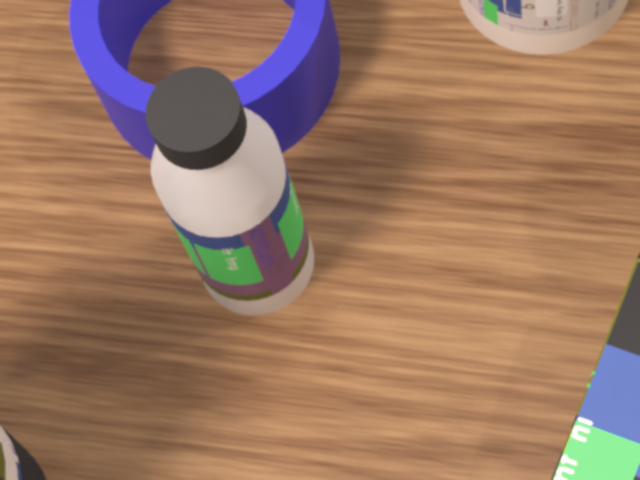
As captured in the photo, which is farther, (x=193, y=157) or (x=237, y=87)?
(x=237, y=87)

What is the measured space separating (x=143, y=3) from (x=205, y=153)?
173mm

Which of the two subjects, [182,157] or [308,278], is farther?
[308,278]

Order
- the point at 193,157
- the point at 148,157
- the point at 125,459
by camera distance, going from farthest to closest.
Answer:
the point at 148,157, the point at 125,459, the point at 193,157

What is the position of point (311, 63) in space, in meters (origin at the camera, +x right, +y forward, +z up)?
(-0.003, 0.606, 0.066)

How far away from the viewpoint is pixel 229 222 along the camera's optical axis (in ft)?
1.751

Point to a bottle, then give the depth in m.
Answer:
(228, 192), 0.523 m

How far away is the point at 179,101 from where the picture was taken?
1.666ft

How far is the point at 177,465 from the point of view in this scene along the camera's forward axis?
591 millimetres

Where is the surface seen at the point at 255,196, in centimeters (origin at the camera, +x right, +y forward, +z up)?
(-2.1, 53.0, 1.4)

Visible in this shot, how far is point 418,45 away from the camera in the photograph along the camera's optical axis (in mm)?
648

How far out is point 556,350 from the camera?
1.936 ft

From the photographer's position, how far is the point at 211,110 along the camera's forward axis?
0.505 m

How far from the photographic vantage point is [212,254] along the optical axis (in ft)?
1.833

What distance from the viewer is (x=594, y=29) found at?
24.84 inches

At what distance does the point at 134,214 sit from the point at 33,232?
41 mm

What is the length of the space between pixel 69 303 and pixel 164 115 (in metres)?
0.140

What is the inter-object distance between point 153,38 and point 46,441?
0.172 meters
